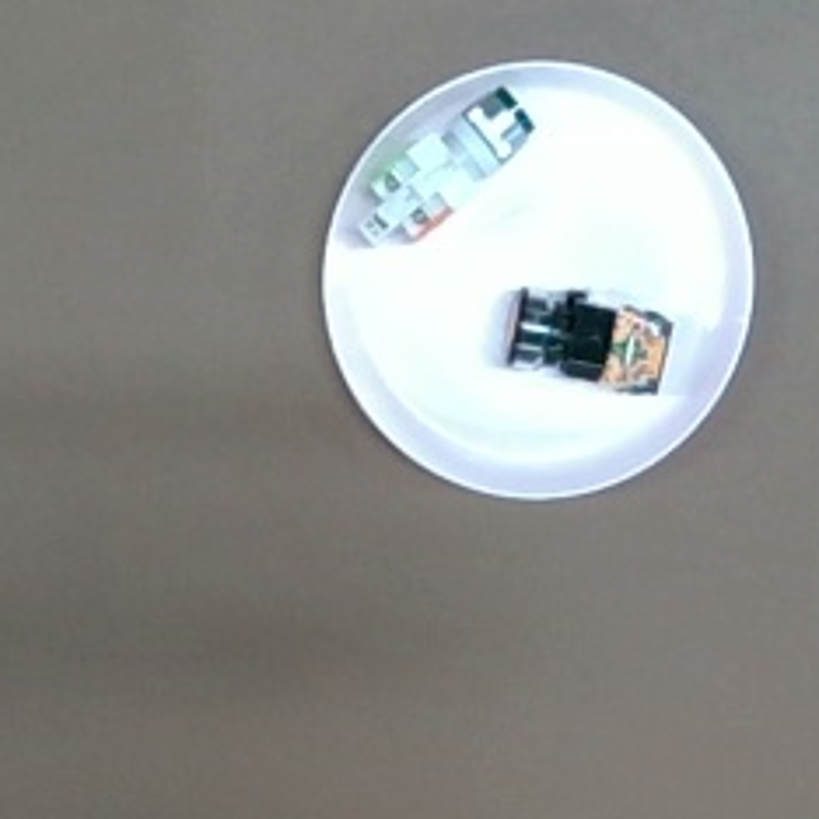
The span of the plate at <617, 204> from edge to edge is 18 cm.
